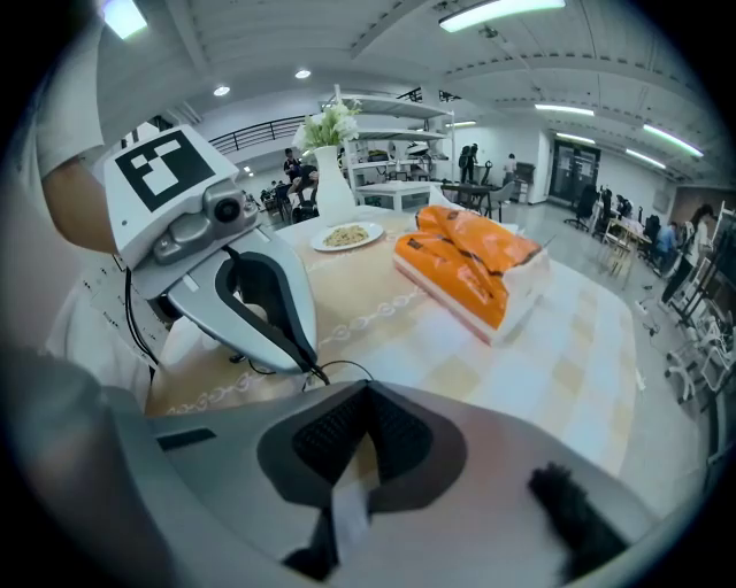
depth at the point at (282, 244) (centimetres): 12.8
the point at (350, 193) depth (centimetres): 42.0
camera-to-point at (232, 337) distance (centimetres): 8.6
